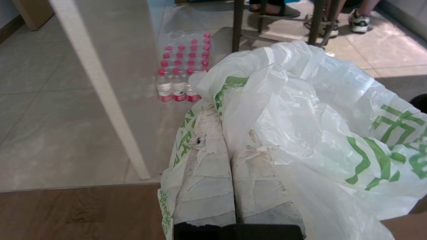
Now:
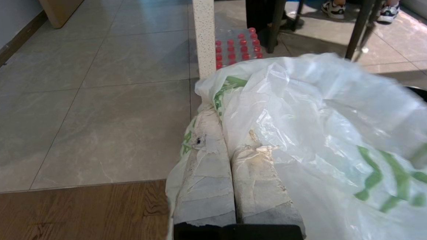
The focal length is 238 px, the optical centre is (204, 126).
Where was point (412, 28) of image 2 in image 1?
[385, 32]
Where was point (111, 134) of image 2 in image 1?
[58, 138]
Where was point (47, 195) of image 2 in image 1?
out of view
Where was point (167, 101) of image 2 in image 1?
hidden
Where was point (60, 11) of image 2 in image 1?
[37, 13]
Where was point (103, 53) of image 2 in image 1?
[71, 56]
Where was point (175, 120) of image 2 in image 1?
hidden
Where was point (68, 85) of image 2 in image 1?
[30, 88]
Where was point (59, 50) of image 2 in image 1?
[30, 52]
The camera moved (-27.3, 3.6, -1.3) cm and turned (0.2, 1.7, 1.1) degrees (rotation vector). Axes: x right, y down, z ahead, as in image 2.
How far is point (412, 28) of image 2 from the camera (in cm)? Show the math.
Match in image 1: (385, 32)
Lens distortion: small
Corrected for the turn = (385, 32) rotated by (-0.2, -1.7, -1.1) degrees = (372, 32)
Parallax in x = 372 - 412 = -40 px
Pixels from centre = 372 - 204 = 168 px
Depth = (focal length * move right - pixels from centre * move ahead) / parallax = (238 * (-27.3) - 168 * (-1.3)) / (-40) = (-6497.4 - (-218.4)) / (-40) = -6279 / (-40) = 157.0 cm
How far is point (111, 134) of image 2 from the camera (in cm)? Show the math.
Match in image 1: (58, 138)
Lens distortion: small
Corrected for the turn = (58, 138) rotated by (-0.2, -1.7, -1.1) degrees = (48, 142)
Parallax in x = 48 - 111 = -63 px
Pixels from centre = 48 - 204 = -156 px
Depth = (focal length * move right - pixels from centre * move ahead) / parallax = (238 * (-27.3) - (-156) * (-1.3)) / (-63) = (-6497.4 - 202.8) / (-63) = -6700.2 / (-63) = 106.4 cm
